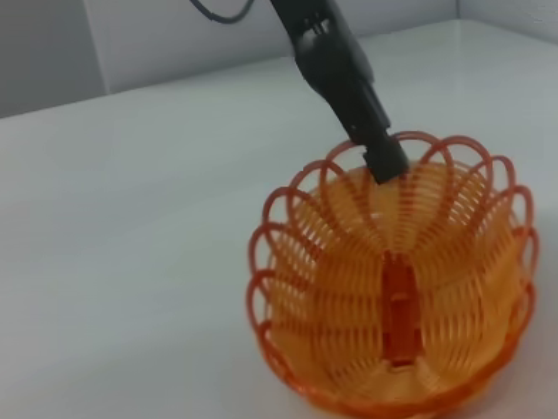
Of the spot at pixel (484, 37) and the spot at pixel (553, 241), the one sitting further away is the spot at pixel (484, 37).
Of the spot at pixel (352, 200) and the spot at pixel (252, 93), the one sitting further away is the spot at pixel (252, 93).
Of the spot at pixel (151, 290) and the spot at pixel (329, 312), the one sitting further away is the spot at pixel (151, 290).
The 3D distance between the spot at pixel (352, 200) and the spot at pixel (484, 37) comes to 52.3 cm.
